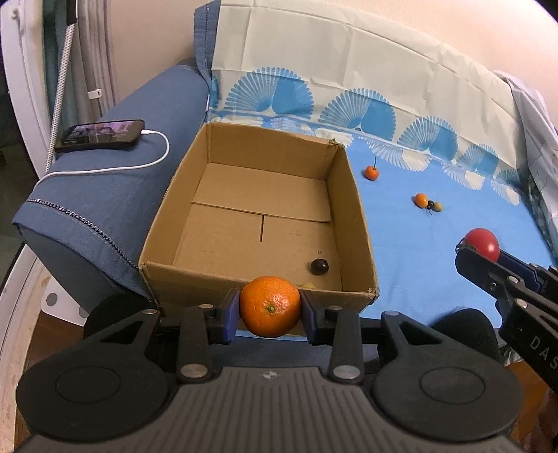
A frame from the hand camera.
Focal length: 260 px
<question>hey which is further back, the spot at (420, 195) or the spot at (378, 104)</question>
<answer>The spot at (378, 104).</answer>
<question>Quick one: the spot at (163, 292) or the spot at (482, 132), which is farther out from the camera?</question>
<answer>The spot at (482, 132).</answer>
<question>How far into the scene is the spot at (379, 332), counting from the camera?</question>
<answer>91 mm.</answer>
<question>How far into the scene is the spot at (80, 185), counting from the camera?</question>
<answer>276 mm.</answer>
